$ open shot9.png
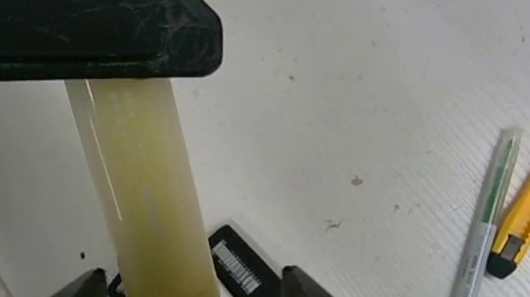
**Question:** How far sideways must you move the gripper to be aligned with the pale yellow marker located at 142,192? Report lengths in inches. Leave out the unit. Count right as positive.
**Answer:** -0.4

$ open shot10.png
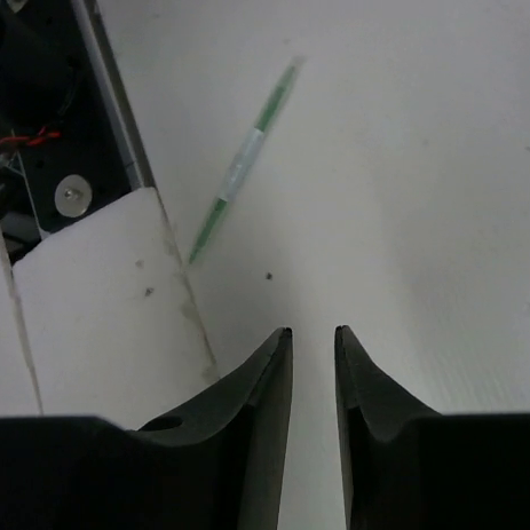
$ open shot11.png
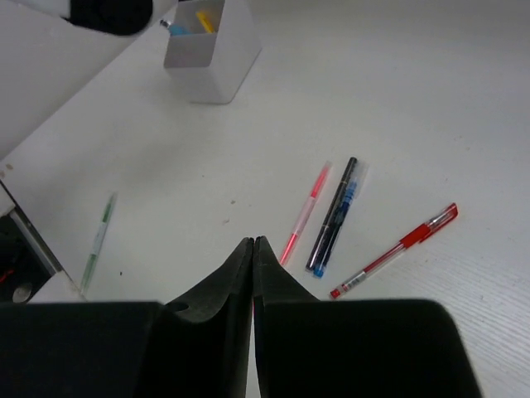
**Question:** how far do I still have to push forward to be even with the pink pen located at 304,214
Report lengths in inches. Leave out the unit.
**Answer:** 5.6

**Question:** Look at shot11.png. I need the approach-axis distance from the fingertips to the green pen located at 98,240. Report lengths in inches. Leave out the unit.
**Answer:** 6.7

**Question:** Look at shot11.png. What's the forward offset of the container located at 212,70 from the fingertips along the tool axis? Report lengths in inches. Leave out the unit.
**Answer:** 14.1

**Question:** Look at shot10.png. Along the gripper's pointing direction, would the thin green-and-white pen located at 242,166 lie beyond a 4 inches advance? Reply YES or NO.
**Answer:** YES

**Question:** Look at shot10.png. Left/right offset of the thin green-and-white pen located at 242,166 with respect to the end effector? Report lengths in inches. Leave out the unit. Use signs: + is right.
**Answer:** -1.9

